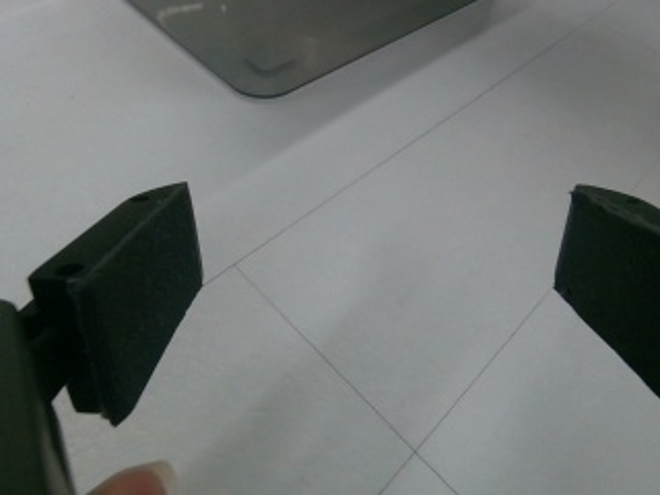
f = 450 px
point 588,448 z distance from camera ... 14 centimeters.
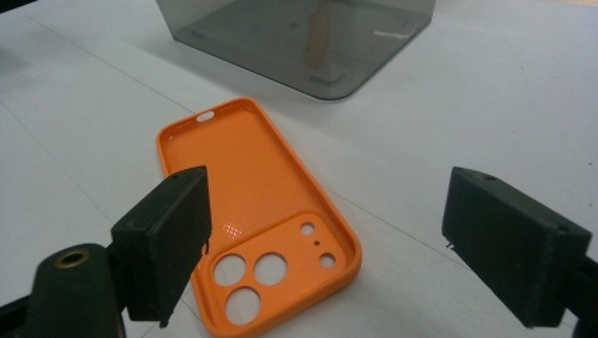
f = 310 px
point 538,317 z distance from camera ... 7 centimeters.
